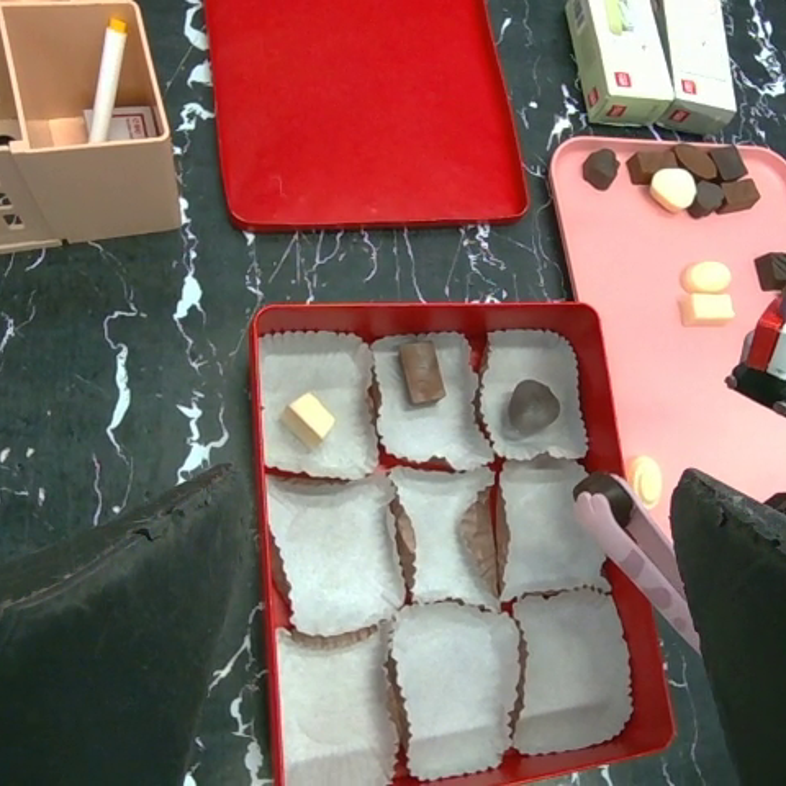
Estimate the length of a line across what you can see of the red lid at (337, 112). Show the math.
Physical size ≈ 20.5 cm
Edge pixels: (216, 116), (511, 107)
Size in pixels = √((511 - 216)² + (116 - 107)²) = 295 px
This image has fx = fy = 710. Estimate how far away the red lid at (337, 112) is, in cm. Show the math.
Depth = focal length · physical size / size in pixels = 710 · 20.5 / 295 = 49.3 cm
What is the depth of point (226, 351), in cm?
41.2
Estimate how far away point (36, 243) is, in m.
0.394
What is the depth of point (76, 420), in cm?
37.9
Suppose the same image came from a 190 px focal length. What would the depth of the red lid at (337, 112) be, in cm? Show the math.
Depth = focal length · physical size / size in pixels = 190 · 20.5 / 295 = 13.2 cm
